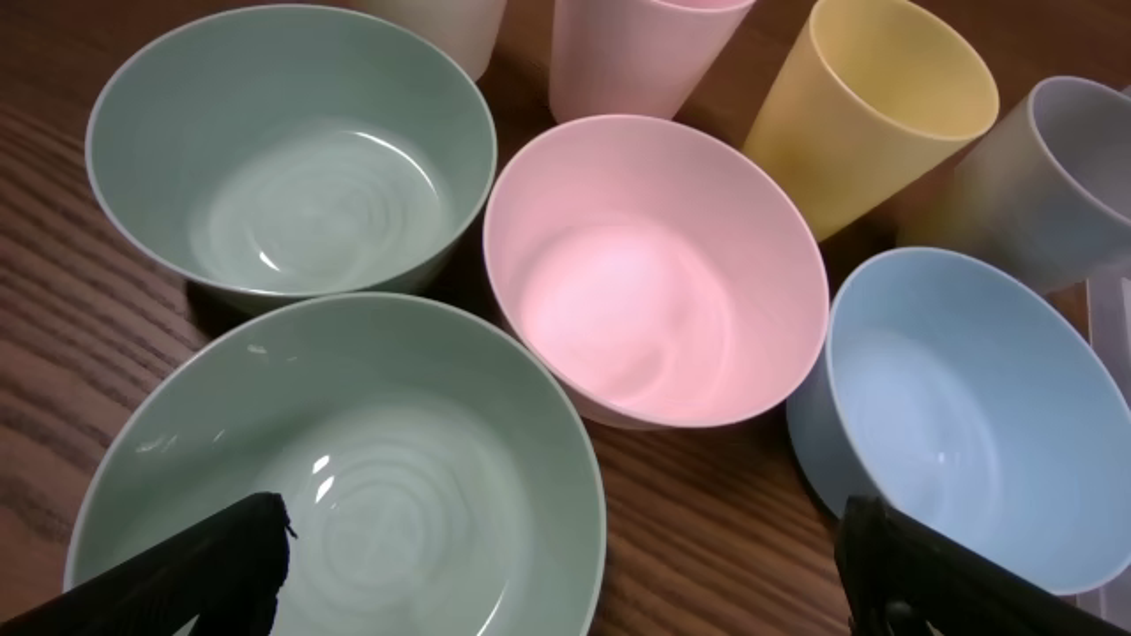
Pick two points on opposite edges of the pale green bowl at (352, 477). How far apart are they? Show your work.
Real size ≈ 11.6 cm
Opposite edges: (101, 464), (596, 464)
Size in pixels = 596 - 101 = 495 px
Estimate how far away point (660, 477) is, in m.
0.205
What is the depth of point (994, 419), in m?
0.235
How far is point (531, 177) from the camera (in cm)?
20.8
